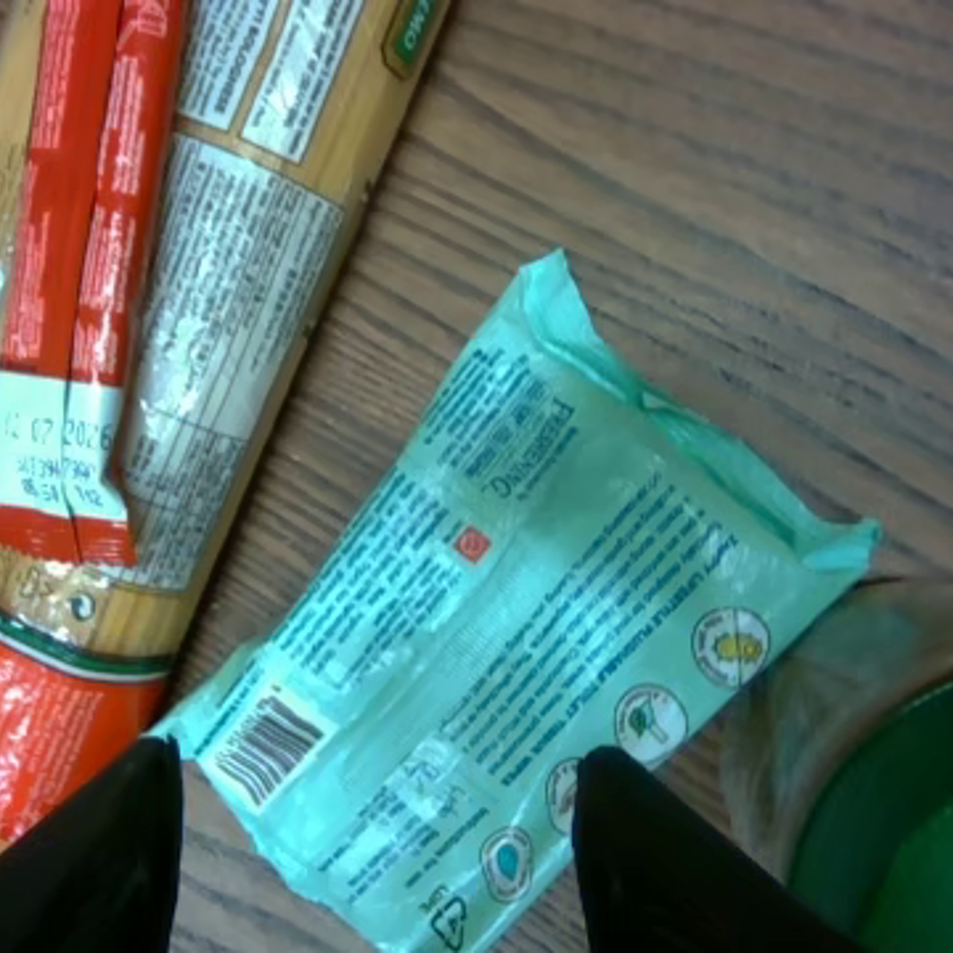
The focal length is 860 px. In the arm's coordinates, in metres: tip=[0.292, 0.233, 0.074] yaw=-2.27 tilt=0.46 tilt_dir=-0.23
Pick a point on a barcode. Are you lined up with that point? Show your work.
Barcode: at (266, 750)
Going straight down, the gripper lands at: (457, 665)
Error right in the picture: about -0.037 m
Error up in the picture: about -0.019 m
Picture right, in the arm's axes = (cos(yaw), sin(yaw)) = (cos(-2.27), sin(-2.27)) = (-0.644, -0.765)
Picture up, in the arm's axes = (-sin(yaw), cos(yaw)) = (0.765, -0.644)
Move = error right * picture right + error up * picture up = -0.037 * (-0.644, -0.765) + (-0.019) * (0.765, -0.644) = (0.009, 0.041) m
Goal = tip + move = (0.292, 0.233) + (0.009, 0.041) = (0.301, 0.274) m
Distance to move = sqrt(0.009^2 + 0.041^2) = 0.042 m
Lined up (within 0.02 m)? 0.042 >= 0.02, so no
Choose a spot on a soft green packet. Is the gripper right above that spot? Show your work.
Soft green packet: at (583, 567)
Going straight down, the gripper lands at: (457, 665)
Error right in the picture: about 0.021 m
Error up in the picture: about 0.018 m
Picture right, in the arm's axes = (cos(yaw), sin(yaw)) = (cos(-2.27), sin(-2.27)) = (-0.644, -0.765)
Picture up, in the arm's axes = (-sin(yaw), cos(yaw)) = (0.765, -0.644)
Move = error right * picture right + error up * picture up = 0.021 * (-0.644, -0.765) + 0.018 * (0.765, -0.644) = (0.000, -0.028) m
Goal = tip + move = (0.292, 0.233) + (0.000, -0.028) = (0.292, 0.205) m
Distance to move = sqrt(0.000^2 + (-0.028)^2) = 0.028 m
Lined up (within 0.02 m)? 0.028 >= 0.02, so no
